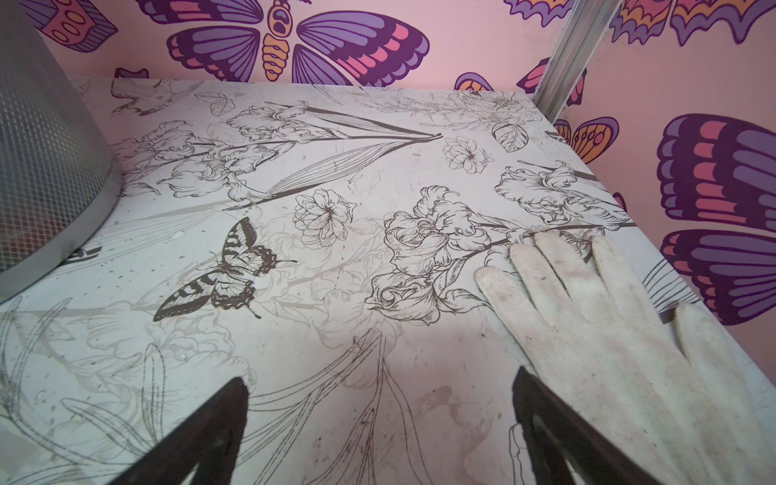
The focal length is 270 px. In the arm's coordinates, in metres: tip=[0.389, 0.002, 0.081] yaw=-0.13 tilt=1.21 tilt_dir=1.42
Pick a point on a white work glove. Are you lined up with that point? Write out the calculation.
White work glove: pixel (667, 403)
Going straight down, the gripper lands at: (375, 434)
Offset right in the picture ≈ 0.172 m
Offset up in the picture ≈ 0.017 m
Picture right, in the arm's axes = (cos(yaw), sin(yaw)) = (cos(-0.13), sin(-0.13)) = (0.992, -0.130)
Picture up, in the arm's axes = (-sin(yaw), cos(yaw)) = (0.130, 0.992)
Move = offset right × picture right + offset up × picture up = 0.172 × (0.992, -0.130) + 0.017 × (0.130, 0.992) = (0.173, -0.005) m
Goal = tip + move = (0.389, 0.002) + (0.173, -0.005) = (0.562, -0.003) m
Distance to move = √(0.173² + (-0.005)²) = 0.173 m
Lined up (within 0.02 m)? 0.173 ≥ 0.02, so no
